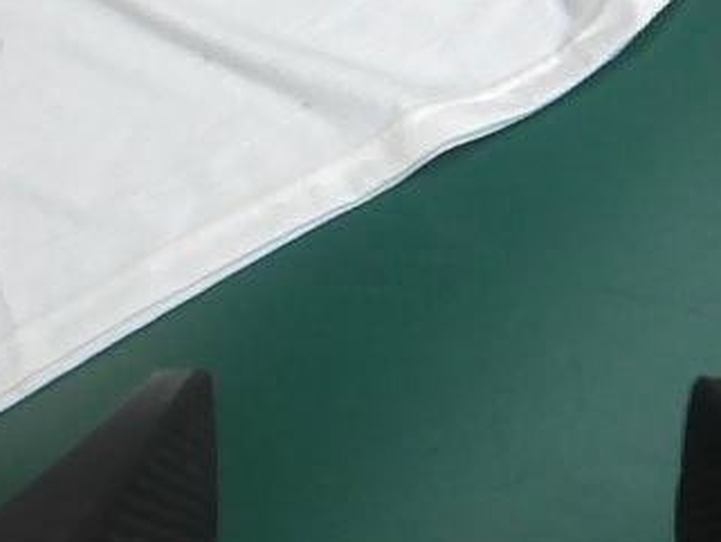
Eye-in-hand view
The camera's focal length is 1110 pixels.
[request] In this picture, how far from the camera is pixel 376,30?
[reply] Measured from the camera, pixel 376,30 is 44.0 centimetres away.
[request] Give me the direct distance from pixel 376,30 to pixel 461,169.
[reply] The real-world distance between pixel 376,30 and pixel 461,169 is approximately 7.1 centimetres.
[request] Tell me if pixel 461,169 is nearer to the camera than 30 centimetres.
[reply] no
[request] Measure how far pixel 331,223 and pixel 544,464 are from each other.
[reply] The 3D distance between pixel 331,223 and pixel 544,464 comes to 11.8 centimetres.
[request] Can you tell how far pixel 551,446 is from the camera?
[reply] The camera is separated from pixel 551,446 by 38.1 centimetres.
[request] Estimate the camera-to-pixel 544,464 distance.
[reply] Seen from the camera, pixel 544,464 lies at a depth of 38.0 centimetres.
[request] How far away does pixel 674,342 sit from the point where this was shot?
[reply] From where the picture was taken, pixel 674,342 is about 38.1 centimetres away.
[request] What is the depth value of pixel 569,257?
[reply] Seen from the camera, pixel 569,257 lies at a depth of 39.8 centimetres.
